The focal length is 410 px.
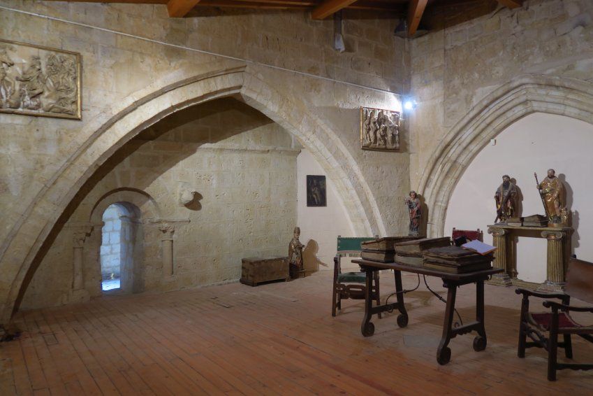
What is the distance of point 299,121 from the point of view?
6.37 meters

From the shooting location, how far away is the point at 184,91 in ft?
17.4

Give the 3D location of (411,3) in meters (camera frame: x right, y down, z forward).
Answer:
(1.90, -3.21, 6.82)

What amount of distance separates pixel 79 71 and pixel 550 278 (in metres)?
6.33

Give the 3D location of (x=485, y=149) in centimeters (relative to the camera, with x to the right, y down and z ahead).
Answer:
(308, -79, 674)

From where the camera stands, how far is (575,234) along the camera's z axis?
5.62m

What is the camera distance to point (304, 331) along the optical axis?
3.94m

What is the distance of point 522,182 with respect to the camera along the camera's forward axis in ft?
20.4

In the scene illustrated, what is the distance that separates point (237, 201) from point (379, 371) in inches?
166

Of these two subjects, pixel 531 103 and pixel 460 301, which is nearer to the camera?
pixel 460 301

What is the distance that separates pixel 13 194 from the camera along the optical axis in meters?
4.26

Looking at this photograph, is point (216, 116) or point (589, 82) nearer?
point (589, 82)

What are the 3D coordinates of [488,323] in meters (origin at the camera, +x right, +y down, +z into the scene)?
(1.91, 1.25, 4.10)

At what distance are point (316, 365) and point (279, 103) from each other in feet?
13.3

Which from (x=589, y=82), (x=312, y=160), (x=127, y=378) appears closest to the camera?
(x=127, y=378)

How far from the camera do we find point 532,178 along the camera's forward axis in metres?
6.09

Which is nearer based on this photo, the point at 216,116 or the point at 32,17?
the point at 32,17

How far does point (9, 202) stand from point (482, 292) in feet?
15.1

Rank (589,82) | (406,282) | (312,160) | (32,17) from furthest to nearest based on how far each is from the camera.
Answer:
(312,160) > (406,282) > (589,82) > (32,17)

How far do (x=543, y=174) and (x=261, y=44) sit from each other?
4.50 meters

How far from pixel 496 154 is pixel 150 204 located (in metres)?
5.40

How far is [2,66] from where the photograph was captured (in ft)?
13.7

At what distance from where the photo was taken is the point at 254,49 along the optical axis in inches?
232
